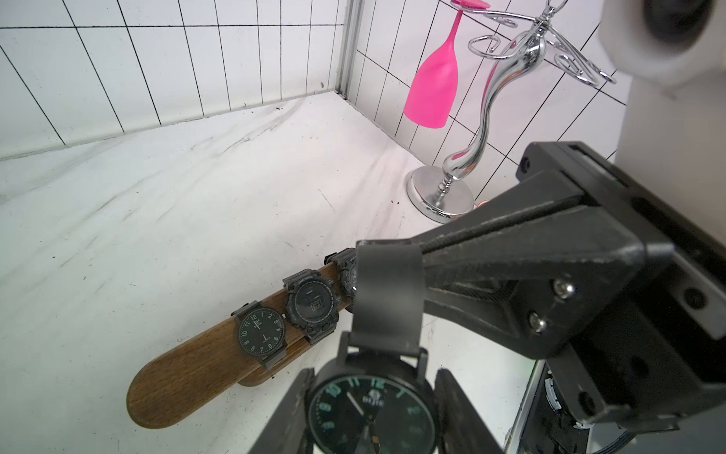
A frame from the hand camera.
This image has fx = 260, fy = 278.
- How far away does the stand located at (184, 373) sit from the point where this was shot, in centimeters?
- Close to 21 centimeters.
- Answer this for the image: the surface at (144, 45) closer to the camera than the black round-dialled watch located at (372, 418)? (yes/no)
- No.
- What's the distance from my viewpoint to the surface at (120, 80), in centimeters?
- 44 centimeters.
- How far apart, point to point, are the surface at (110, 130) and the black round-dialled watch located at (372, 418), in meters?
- Estimated: 0.60 meters.
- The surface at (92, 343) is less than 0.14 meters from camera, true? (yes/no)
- No.
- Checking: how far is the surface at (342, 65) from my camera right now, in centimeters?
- The camera is 75 centimeters from the surface at (342, 65).
